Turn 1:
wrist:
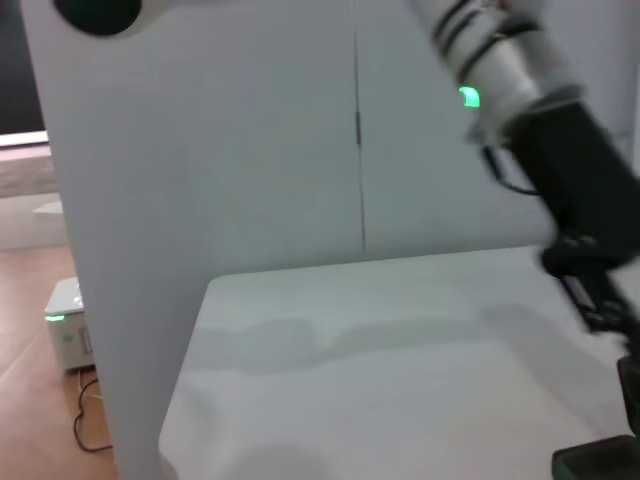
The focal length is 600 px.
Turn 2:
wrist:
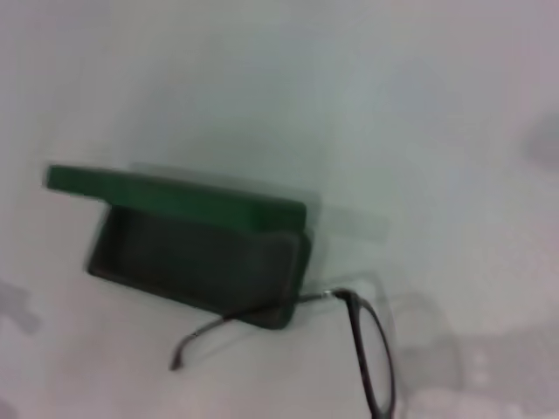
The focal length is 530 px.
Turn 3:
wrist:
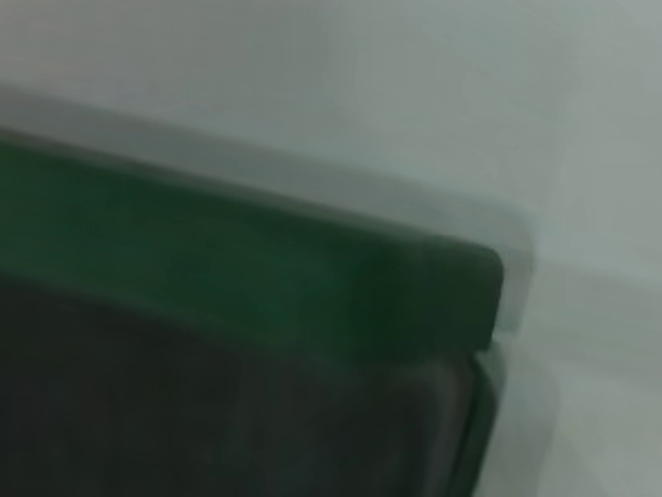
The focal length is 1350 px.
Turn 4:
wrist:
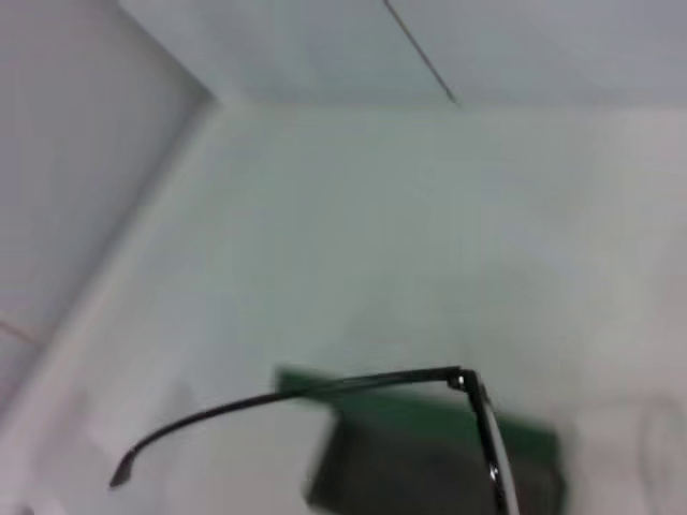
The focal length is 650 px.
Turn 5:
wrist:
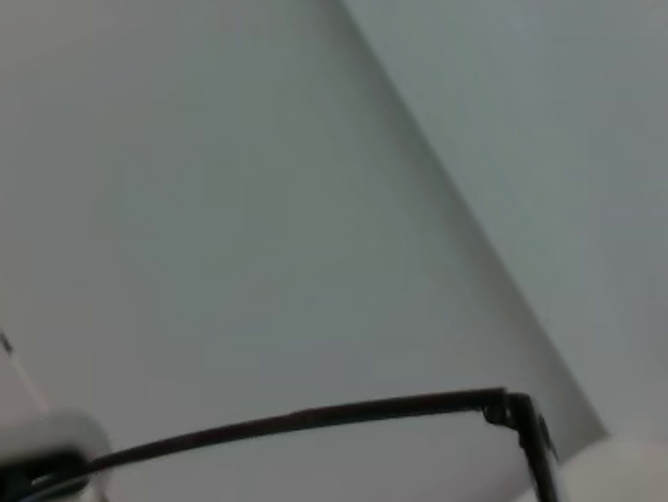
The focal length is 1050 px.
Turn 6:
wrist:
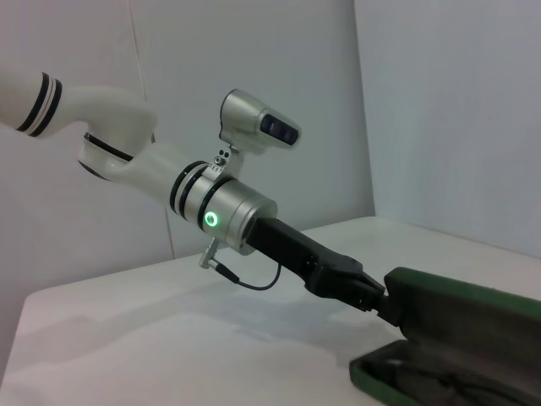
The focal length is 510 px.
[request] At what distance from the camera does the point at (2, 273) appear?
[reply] Depth: 68.7 cm.
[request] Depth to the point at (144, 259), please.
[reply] Maybe 76.9 cm.
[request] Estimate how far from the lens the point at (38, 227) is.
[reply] The camera is 69.6 cm from the point at (38, 227).
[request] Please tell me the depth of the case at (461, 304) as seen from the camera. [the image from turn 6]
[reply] Estimated at 35.3 cm.
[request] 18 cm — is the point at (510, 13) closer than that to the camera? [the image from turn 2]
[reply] no
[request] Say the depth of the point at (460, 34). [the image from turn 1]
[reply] It's 40.0 cm away.
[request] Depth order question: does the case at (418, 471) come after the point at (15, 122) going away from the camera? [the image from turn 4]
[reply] no
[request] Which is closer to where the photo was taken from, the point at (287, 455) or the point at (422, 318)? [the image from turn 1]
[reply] The point at (287, 455) is closer.
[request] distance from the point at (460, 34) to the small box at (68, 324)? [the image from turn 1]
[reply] Around 159.7 cm, point to point.
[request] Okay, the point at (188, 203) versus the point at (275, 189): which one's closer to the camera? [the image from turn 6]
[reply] Looks like the point at (188, 203).
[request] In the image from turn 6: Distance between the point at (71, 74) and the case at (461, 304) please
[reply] That's roughly 56.3 cm.
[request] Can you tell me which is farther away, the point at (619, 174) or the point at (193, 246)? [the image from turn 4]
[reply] The point at (193, 246) is further away.
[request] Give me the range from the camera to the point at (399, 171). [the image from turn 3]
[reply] About 26.0 cm from the camera.
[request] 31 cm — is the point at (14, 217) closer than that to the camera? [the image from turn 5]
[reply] no
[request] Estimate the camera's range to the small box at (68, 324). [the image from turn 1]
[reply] The depth is 172.3 cm.
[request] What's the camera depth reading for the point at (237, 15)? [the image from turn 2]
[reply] I'd estimate 41.4 cm.
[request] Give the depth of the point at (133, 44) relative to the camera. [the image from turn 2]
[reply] About 45.4 cm.
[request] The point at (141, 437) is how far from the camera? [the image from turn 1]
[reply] Looks like 84.5 cm.
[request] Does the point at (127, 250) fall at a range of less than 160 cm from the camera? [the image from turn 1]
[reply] yes
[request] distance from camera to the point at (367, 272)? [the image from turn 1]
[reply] I'd estimate 76.7 cm.
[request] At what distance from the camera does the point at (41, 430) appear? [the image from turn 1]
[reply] 151.0 cm or so.
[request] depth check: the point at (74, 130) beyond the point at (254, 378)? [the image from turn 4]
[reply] yes
